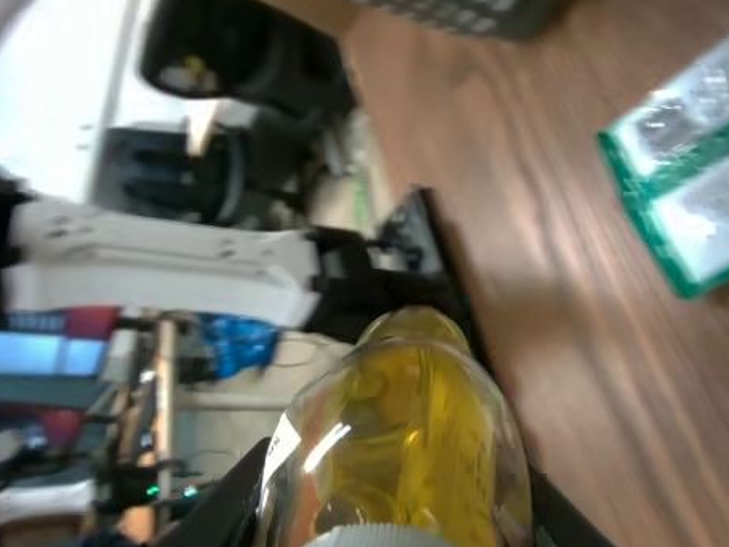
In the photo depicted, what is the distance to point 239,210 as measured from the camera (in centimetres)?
262.0

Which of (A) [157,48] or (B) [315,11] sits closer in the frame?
(B) [315,11]

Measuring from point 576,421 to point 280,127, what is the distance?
235.8cm

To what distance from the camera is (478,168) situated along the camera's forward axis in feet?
1.677

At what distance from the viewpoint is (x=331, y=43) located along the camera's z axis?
1553mm

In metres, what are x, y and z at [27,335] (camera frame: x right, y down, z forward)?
(-0.982, 0.180, 1.552)

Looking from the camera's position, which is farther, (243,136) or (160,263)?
(243,136)

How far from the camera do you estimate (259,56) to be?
59.69 inches

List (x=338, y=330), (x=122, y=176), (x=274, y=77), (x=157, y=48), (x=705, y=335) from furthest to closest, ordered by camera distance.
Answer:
(x=122, y=176)
(x=274, y=77)
(x=157, y=48)
(x=338, y=330)
(x=705, y=335)

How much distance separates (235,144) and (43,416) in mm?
1380

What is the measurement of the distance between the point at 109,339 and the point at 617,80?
1.646 metres

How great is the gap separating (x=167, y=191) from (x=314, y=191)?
689 mm

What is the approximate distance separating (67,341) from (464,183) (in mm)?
1496

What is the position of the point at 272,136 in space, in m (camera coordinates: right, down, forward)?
(-0.439, -0.660, 2.521)

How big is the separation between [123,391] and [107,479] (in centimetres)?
48.3

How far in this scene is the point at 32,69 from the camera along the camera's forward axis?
241.3 cm

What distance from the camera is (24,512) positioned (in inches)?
49.17

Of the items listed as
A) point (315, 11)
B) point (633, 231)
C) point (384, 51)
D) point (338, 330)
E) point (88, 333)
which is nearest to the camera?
point (633, 231)

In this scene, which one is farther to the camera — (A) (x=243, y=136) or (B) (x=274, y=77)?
(A) (x=243, y=136)

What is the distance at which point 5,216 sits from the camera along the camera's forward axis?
325 millimetres

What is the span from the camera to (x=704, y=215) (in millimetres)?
300

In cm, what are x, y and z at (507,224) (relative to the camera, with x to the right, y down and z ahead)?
(13.0, -4.4, 46.5)

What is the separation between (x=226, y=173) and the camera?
254.7 centimetres
